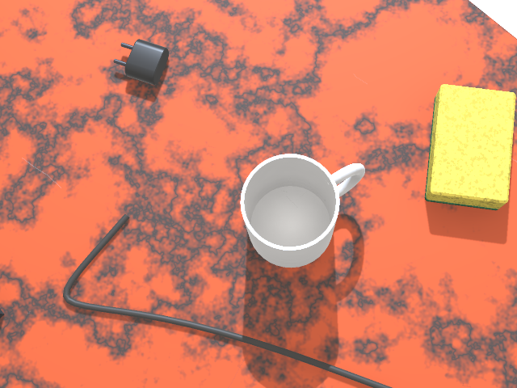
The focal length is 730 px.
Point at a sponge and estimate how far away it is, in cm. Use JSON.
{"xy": [471, 147], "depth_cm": 67.9}
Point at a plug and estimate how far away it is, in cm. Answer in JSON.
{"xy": [145, 61], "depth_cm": 72.7}
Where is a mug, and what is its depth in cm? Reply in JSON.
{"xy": [294, 207], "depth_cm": 70.4}
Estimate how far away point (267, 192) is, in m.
0.707
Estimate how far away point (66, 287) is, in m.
0.694
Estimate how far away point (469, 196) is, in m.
0.668
